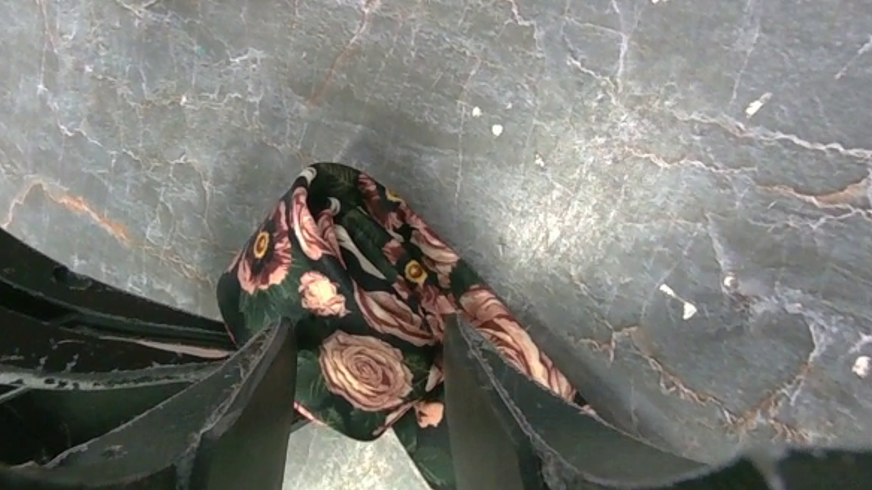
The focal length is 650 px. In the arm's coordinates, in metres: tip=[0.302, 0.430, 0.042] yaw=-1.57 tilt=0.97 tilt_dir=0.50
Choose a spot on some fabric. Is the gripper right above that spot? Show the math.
Fabric: at (344, 266)
Spot straight below the gripper: (436, 315)
Gap right in the picture ≈ -0.002 m
Gap up in the picture ≈ 0.016 m
Picture right, in the arm's axes = (cos(yaw), sin(yaw)) = (cos(-1.57), sin(-1.57)) = (0.001, -1.000)
Picture up, in the arm's axes = (-sin(yaw), cos(yaw)) = (1.000, 0.001)
Move = gap right × picture right + gap up × picture up = -0.002 × (0.001, -1.000) + 0.016 × (1.000, 0.001) = (0.016, 0.002) m
Target = tip + move = (0.302, 0.430) + (0.016, 0.002) = (0.318, 0.432) m
Length of the move = √(0.016² + 0.002²) = 0.016 m
Lined up (within 0.02 m)? 0.016 < 0.02, so yes
